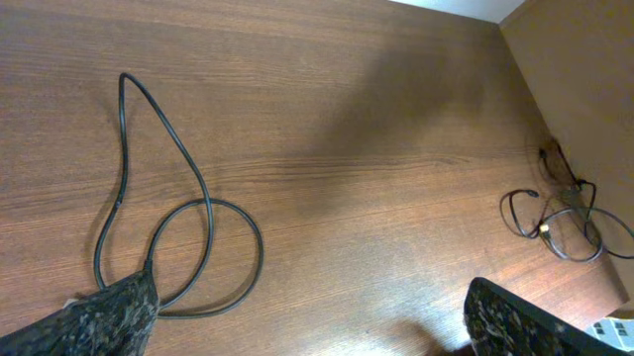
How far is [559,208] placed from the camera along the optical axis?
0.76m

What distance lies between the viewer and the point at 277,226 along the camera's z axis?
454mm

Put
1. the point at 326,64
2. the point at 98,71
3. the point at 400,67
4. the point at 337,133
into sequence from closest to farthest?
the point at 98,71 < the point at 337,133 < the point at 326,64 < the point at 400,67

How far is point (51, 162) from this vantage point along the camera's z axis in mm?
368

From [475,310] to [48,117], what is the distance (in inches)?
19.02

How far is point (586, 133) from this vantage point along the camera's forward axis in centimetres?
80.2

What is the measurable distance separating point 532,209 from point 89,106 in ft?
2.79

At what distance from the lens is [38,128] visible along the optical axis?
37.4 centimetres

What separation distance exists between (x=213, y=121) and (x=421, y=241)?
39.2 cm

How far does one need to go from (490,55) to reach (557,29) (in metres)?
0.17

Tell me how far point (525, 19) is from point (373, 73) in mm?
589

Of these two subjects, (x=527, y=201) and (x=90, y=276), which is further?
(x=527, y=201)

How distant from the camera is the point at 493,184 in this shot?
691 millimetres

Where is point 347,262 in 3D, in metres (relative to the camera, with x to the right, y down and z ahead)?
(0.044, 0.125, 0.479)

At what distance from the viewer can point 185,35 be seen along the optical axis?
500mm

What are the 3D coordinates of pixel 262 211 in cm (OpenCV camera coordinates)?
(-7.8, 4.5, 45.2)

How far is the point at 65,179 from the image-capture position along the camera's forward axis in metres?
0.37

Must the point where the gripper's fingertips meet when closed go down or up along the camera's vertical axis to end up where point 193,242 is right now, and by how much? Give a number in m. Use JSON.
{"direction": "down", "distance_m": 0.046}

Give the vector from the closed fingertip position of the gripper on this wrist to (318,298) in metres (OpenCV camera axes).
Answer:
(0.002, 0.131, 0.348)

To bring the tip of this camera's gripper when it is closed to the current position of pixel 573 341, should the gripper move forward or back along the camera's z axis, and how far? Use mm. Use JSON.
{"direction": "back", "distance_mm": 36}

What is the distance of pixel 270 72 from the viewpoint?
0.54 m

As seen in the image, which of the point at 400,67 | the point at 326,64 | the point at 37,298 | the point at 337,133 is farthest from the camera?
the point at 400,67

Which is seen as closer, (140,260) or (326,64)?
(140,260)

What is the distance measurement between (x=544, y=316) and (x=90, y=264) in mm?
415

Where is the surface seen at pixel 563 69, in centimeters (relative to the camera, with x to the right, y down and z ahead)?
(64.4, -28.7, 83.4)

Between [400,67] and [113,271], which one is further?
[400,67]

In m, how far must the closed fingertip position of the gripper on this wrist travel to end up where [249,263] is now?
0.35
